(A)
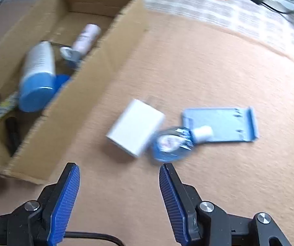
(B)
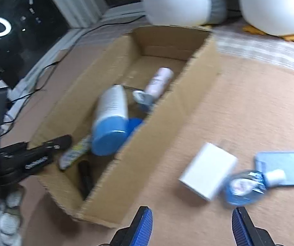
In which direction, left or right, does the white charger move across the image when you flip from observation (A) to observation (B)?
right
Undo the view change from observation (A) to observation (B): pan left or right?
right
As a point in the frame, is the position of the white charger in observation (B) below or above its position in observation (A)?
below
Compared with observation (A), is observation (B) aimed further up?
yes
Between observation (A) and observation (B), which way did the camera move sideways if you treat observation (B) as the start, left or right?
right
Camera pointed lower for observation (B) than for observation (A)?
no
